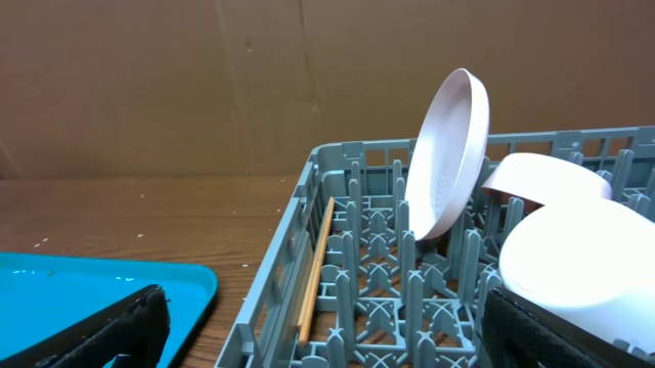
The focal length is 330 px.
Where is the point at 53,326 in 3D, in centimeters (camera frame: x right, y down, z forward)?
(-28.7, 15.3, 34.8)

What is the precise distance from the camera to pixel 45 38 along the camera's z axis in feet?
2.092

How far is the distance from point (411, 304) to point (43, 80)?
835 mm

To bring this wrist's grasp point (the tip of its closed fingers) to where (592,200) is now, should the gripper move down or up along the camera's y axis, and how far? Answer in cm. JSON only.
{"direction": "up", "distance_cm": 2.1}

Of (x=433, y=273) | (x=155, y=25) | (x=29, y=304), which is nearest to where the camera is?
(x=433, y=273)

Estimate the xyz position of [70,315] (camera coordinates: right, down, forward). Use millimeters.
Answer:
(-279, 146, 360)

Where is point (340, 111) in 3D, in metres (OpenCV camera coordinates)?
(0.028, -0.126, 0.594)

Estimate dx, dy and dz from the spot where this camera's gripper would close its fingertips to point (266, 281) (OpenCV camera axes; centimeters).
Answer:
(-4.1, 3.6, 14.3)

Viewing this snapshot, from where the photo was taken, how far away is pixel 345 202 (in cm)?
49.3

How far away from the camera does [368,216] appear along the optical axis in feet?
1.522

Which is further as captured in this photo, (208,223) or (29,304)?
(208,223)

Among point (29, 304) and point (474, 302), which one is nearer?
point (474, 302)

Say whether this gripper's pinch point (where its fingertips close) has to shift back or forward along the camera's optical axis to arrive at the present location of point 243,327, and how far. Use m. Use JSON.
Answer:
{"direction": "forward", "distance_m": 0.106}

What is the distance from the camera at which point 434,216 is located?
0.352m

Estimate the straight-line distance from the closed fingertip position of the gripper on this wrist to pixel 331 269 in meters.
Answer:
0.261

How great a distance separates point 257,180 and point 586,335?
0.614m

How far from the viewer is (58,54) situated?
647 mm

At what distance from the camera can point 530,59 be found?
508 millimetres

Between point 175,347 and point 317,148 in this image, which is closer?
point 175,347

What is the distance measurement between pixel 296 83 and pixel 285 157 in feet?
0.481

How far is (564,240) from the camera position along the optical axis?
23.4 cm

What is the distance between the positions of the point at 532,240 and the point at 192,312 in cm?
32.7

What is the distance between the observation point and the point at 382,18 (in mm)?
519

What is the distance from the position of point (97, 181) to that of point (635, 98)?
101.9 cm

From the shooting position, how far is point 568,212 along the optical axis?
0.249m

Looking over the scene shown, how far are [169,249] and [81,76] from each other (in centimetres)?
45.5

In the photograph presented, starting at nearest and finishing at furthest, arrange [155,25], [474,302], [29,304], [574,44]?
[474,302] < [29,304] < [574,44] < [155,25]
